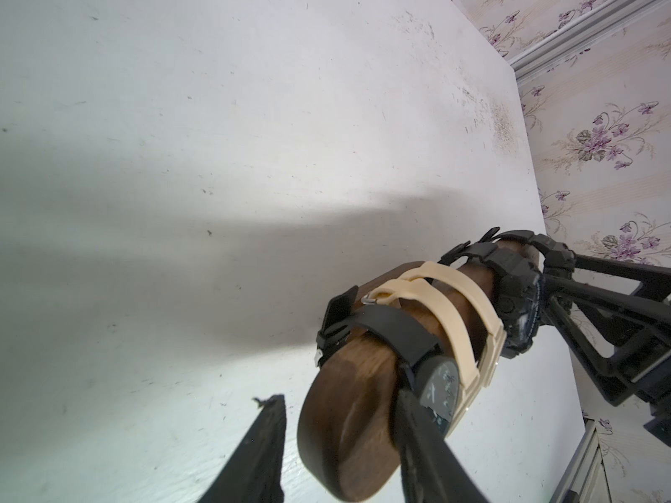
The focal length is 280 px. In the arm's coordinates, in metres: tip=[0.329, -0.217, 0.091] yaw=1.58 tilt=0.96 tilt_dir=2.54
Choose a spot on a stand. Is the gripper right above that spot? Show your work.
Stand: at (347, 435)
Where the gripper would land: (344, 407)
Error right in the image ~ -0.001 m
Error up in the image ~ -0.007 m
Image right, in the arm's axes = (cos(yaw), sin(yaw)) = (cos(1.58), sin(1.58)) = (-0.009, 1.000)
Image up, in the arm's axes = (-sin(yaw), cos(yaw)) = (-1.000, -0.009)
Move = error right * image right + error up * image up = -0.001 * (-0.009, 1.000) + (-0.007) * (-1.000, -0.009) = (0.007, -0.001) m
Target = tip + move = (0.329, -0.217) + (0.007, -0.001) = (0.336, -0.218) m
Distance to move = sqrt(0.007**2 + (-0.001)**2) = 0.007 m
Lined up (within 0.02 m)? 0.007 < 0.02, so yes
